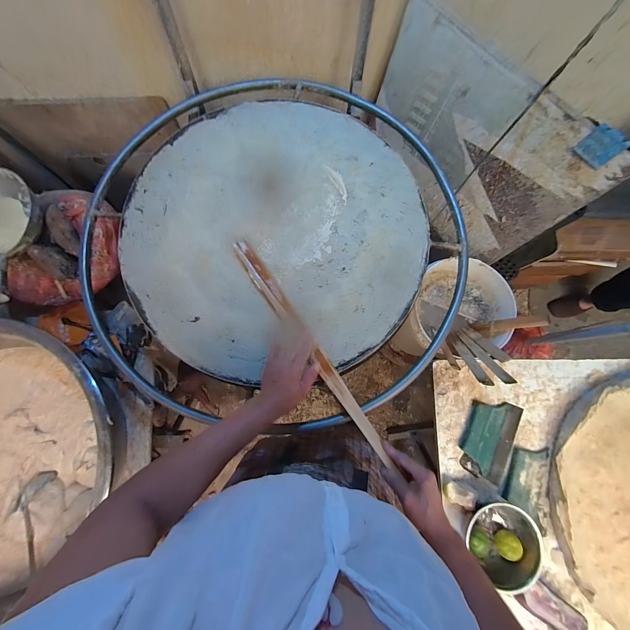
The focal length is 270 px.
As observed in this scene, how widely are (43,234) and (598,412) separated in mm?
1426

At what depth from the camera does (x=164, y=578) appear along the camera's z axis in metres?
0.197

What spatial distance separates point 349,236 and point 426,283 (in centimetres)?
38.6

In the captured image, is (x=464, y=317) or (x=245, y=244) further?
(x=464, y=317)

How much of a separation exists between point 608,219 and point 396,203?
0.889m

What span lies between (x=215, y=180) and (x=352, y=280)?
370 mm

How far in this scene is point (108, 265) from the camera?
2.387ft

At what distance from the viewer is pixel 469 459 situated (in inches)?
26.05

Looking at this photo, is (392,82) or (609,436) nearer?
(609,436)

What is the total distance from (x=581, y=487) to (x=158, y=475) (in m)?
0.899

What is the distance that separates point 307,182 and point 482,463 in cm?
78.1

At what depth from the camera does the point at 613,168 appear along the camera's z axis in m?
0.544

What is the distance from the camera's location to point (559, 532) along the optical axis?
625 millimetres

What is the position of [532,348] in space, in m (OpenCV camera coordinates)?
(1.067, 0.166, 1.325)

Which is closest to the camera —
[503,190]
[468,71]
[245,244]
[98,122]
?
[245,244]

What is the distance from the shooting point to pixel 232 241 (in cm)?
55.6

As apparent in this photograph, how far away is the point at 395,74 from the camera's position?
2.381 feet

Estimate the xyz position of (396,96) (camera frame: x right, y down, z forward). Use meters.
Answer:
(0.230, -0.619, 0.766)

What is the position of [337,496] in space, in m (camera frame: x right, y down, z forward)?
(0.026, 0.204, 0.302)

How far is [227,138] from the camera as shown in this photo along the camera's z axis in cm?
61.0

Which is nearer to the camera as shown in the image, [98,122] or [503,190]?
[503,190]

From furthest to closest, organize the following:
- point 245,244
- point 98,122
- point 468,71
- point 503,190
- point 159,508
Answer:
point 98,122, point 503,190, point 468,71, point 245,244, point 159,508

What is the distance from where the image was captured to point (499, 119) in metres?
0.627
